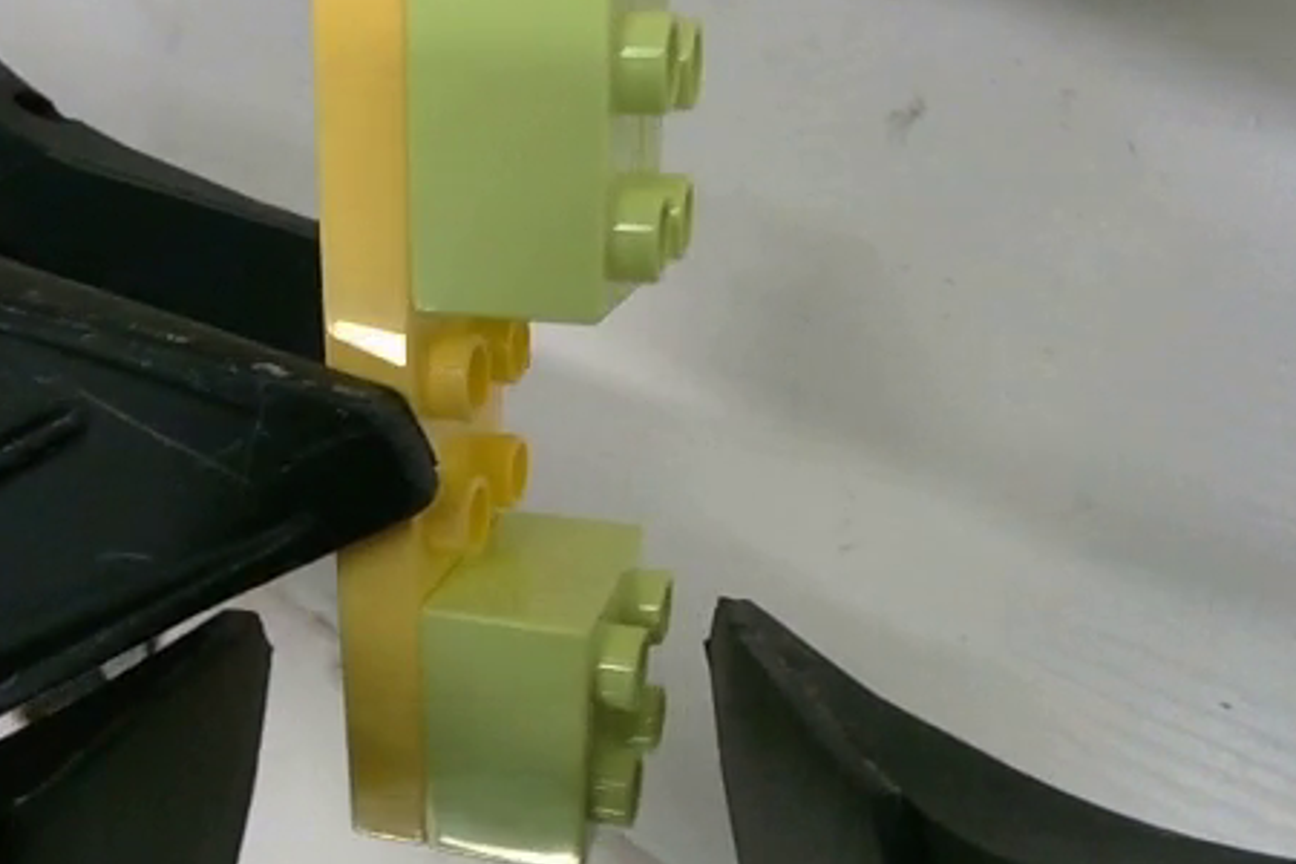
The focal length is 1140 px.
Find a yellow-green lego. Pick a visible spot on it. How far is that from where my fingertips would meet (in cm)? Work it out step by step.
Where the fingertips would meet: pixel (486, 628), depth ≈ 14.9 cm
Yellow-green lego: pixel (551, 56), depth ≈ 10.0 cm
Ahead = object depth - fingertip depth = 10.0 - 14.9 = -4.9 cm
Right of the fingertips ≈ 0.7 cm
Down from the fingertips ≈ -5.7 cm
Total distance = sqrt(ahead^2 + right^2 + down^2) = sqrt((-4.9)^2 + 0.7^2 + (-5.7)^2) = 7.5 cm
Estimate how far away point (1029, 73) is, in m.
0.213
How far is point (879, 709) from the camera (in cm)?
10.3
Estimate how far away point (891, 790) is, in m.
0.084
